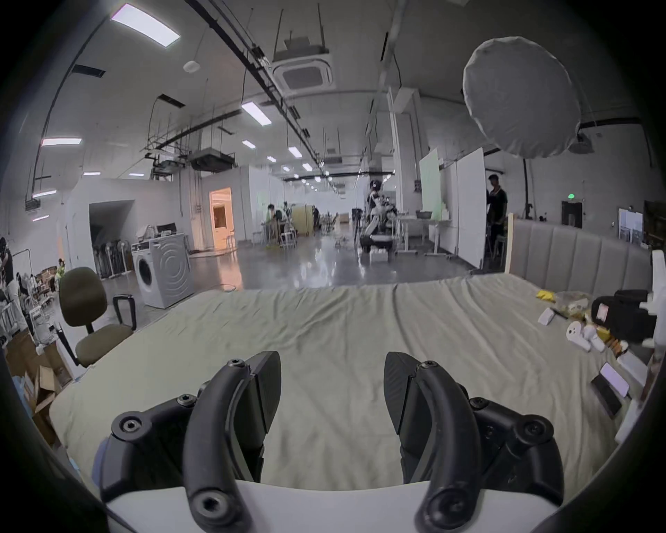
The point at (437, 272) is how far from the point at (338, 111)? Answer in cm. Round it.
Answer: 634
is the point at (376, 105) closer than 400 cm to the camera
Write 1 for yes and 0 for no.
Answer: 0
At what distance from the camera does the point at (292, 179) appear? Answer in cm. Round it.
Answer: 707
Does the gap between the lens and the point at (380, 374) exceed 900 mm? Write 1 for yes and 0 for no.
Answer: 0
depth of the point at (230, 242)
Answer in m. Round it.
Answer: 6.69
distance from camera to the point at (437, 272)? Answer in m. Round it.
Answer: 2.68
